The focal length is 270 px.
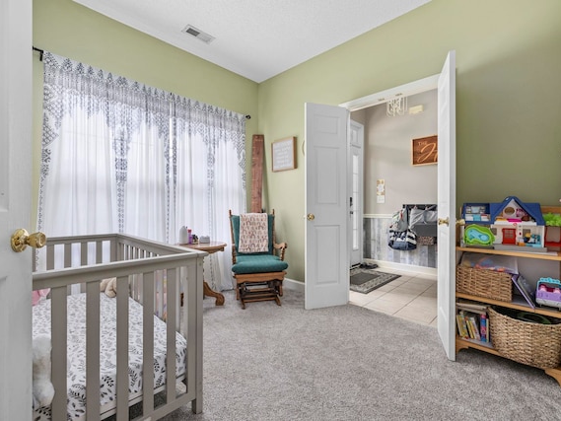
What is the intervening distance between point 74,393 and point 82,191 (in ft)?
6.13

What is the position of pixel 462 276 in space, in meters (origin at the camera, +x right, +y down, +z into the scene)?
(1.32, 0.48, 1.94)

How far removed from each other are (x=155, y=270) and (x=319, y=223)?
6.14 ft

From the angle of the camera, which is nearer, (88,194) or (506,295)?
(506,295)

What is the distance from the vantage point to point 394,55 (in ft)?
8.62

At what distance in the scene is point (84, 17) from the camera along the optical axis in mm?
2436

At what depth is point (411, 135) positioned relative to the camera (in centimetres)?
437

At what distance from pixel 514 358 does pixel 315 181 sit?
2.01 m

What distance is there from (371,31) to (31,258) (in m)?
3.28

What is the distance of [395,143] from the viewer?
4.56 metres

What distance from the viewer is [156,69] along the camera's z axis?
114 inches

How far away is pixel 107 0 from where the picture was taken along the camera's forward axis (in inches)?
95.5

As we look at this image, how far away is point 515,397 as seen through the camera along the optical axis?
1.49m

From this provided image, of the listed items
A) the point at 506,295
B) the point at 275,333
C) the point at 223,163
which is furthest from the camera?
the point at 223,163

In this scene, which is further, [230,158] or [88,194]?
[230,158]

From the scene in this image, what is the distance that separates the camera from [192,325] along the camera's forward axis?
137 centimetres

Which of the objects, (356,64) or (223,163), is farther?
(223,163)

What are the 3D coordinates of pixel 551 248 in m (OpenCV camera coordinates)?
(1.81, 0.26, 1.79)

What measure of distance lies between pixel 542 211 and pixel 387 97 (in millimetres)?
1601

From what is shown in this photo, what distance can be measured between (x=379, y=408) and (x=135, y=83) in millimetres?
3338

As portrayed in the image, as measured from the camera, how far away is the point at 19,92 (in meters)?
0.73

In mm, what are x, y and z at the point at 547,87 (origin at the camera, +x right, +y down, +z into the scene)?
(1855, -854, 1862)

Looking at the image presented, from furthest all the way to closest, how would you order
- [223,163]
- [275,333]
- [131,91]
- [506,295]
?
[223,163] → [131,91] → [275,333] → [506,295]
